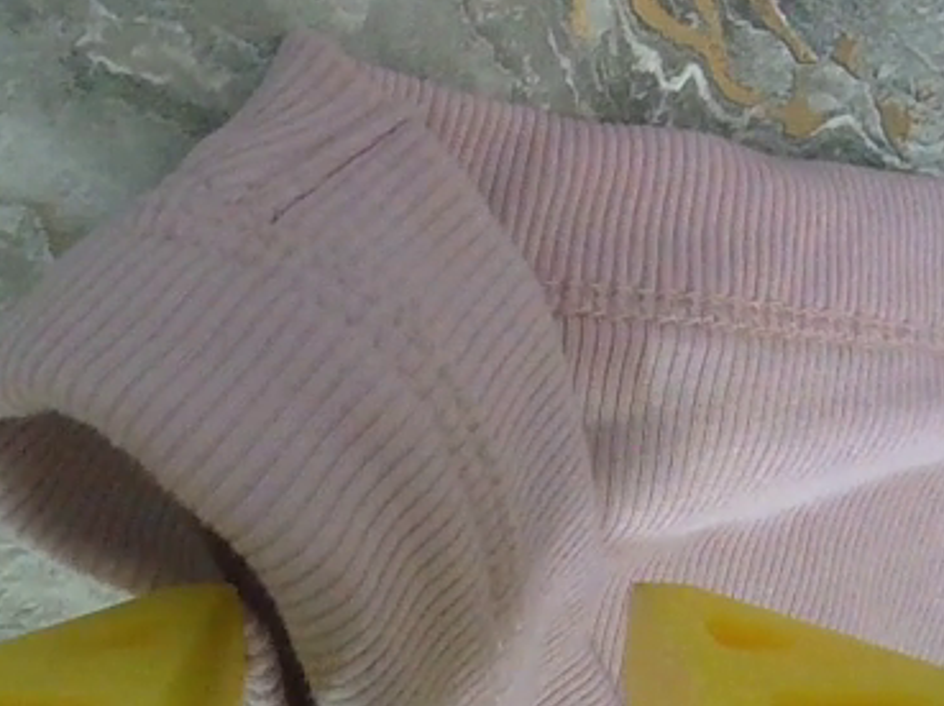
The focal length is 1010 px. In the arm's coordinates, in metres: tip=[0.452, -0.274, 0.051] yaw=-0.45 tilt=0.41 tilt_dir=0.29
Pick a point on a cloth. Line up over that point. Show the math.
Cloth: at (477, 364)
Spot straight below the gripper: (433, 640)
Offset right in the image ≈ 0.003 m
Offset up in the image ≈ 0.026 m
Image right, in the arm's axes = (cos(yaw), sin(yaw)) = (cos(-0.45), sin(-0.45)) = (0.900, -0.435)
Image up, in the arm's axes = (-sin(yaw), cos(yaw)) = (0.435, 0.900)
Move = offset right × image right + offset up × image up = 0.003 × (0.900, -0.435) + 0.026 × (0.435, 0.900) = (0.014, 0.022) m
New position = tip + move = (0.452, -0.274) + (0.014, 0.022) = (0.466, -0.252) m
Distance to move = √(0.014² + 0.022²) = 0.026 m
Lined up to begin with (within 0.02 m)? 0.026 ≥ 0.02, so no
